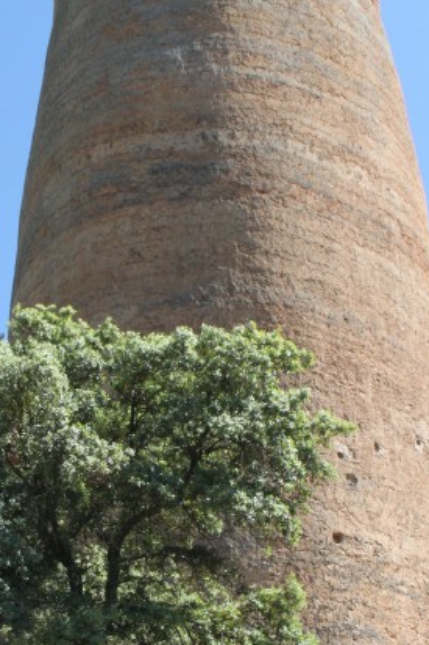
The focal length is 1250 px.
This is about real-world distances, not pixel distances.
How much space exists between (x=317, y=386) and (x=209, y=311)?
5.34 feet

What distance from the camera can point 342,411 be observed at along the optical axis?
1520 cm

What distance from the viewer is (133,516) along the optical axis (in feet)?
35.3

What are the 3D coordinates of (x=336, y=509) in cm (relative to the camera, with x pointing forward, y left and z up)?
(1449, -142, -218)

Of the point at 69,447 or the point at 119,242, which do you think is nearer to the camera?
the point at 69,447

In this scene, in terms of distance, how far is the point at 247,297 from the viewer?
1563cm

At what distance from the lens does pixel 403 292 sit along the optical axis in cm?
1721

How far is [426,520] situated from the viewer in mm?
15502

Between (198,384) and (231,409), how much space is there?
0.37 m

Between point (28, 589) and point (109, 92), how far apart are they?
9372 millimetres

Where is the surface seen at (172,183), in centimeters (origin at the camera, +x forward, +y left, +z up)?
(1670, 56, 185)

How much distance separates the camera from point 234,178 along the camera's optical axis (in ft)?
54.4

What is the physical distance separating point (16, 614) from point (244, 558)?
436 centimetres

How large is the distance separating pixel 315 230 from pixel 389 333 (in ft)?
5.48

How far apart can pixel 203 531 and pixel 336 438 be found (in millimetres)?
4160

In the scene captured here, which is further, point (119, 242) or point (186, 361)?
point (119, 242)

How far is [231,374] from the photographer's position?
35.1 ft

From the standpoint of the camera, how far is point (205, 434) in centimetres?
1057

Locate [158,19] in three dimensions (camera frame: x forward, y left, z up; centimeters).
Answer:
(1832, 82, 441)

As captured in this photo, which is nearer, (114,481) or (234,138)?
(114,481)

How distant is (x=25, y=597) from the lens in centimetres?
1044
